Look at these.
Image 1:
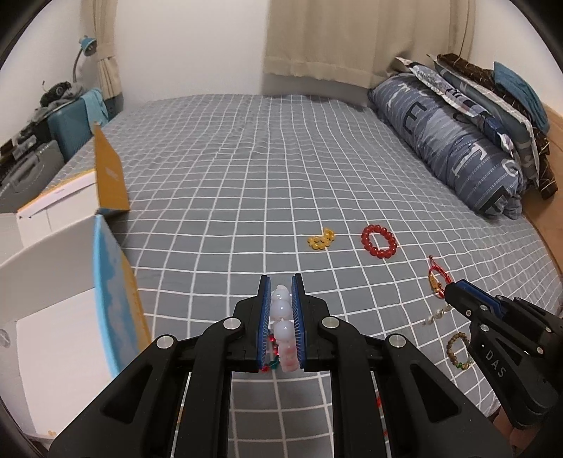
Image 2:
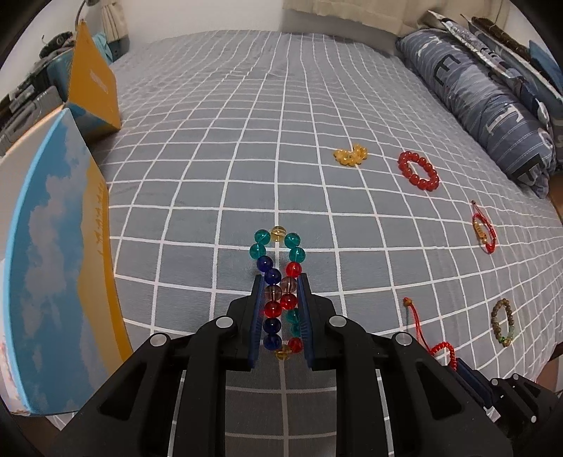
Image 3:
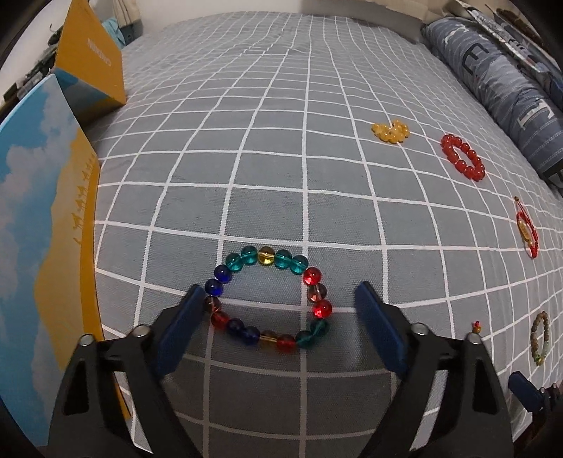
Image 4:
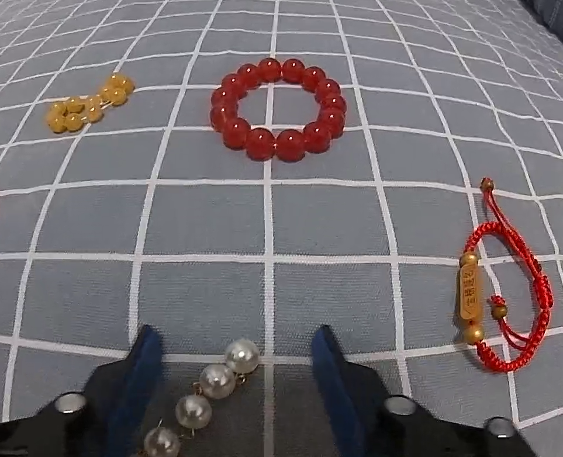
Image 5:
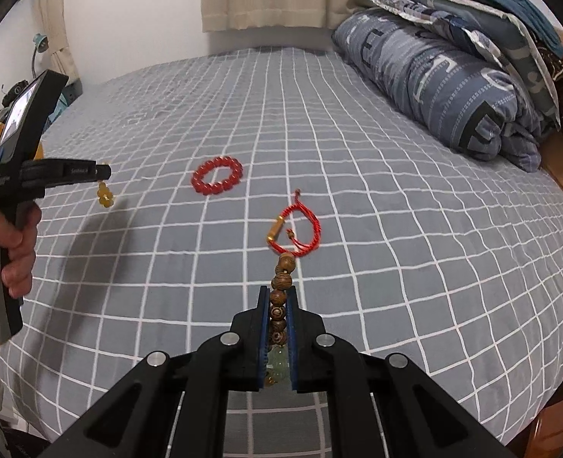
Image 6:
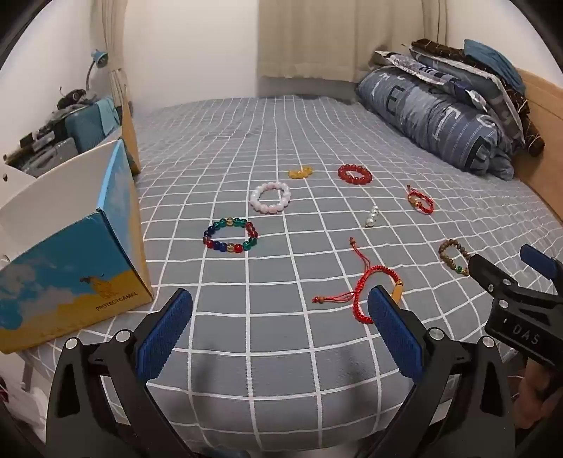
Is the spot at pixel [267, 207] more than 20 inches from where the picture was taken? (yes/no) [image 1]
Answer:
No.
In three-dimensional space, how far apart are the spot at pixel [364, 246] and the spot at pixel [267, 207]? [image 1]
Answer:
7.7 inches.
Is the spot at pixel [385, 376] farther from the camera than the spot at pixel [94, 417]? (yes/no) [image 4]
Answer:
Yes.
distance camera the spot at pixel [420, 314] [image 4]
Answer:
5.0 inches.
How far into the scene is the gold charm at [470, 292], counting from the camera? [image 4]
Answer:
5.0 inches.
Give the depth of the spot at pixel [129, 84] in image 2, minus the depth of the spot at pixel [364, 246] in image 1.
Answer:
3.2 inches.
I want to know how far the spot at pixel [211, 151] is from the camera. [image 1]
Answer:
23.3 inches.
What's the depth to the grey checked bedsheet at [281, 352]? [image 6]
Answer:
5.9 inches.
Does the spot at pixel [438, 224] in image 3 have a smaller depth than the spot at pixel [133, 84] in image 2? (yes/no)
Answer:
Yes.
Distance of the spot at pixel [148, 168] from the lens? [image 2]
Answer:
8.5 inches.
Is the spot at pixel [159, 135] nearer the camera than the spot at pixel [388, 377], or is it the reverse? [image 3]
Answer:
The spot at pixel [388, 377].
